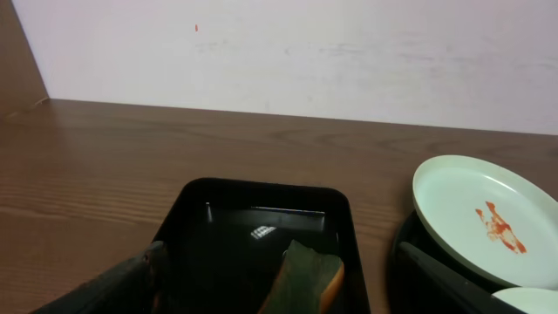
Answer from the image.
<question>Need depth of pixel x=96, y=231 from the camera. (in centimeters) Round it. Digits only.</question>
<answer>32</answer>
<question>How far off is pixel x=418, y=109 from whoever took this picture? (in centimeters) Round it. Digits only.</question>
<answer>59</answer>
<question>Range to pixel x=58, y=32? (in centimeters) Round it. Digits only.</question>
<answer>56</answer>
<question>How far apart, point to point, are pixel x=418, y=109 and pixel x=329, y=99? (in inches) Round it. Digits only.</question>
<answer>7</answer>
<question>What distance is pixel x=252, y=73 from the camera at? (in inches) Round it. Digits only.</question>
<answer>23</answer>
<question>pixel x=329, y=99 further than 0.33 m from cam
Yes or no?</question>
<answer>Yes</answer>
